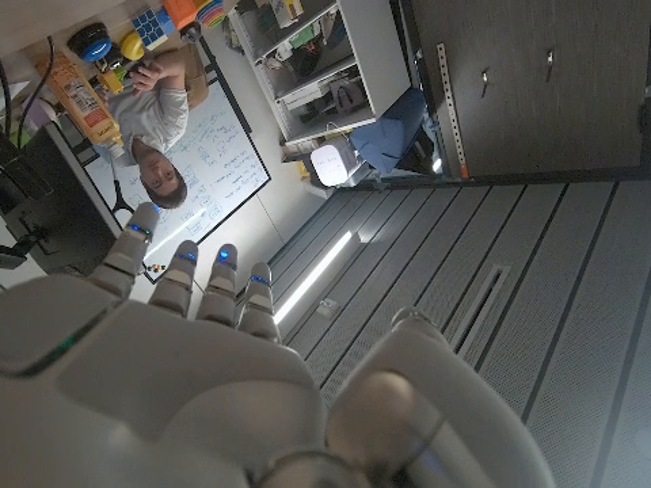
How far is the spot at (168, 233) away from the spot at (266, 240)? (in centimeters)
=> about 96 centimetres
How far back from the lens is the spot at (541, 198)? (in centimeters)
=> about 209 centimetres
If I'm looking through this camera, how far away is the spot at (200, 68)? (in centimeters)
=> about 154 centimetres
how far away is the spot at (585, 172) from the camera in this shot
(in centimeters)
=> about 203 centimetres
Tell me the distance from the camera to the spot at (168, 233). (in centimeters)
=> about 188 centimetres
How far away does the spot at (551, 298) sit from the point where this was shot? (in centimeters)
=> about 159 centimetres
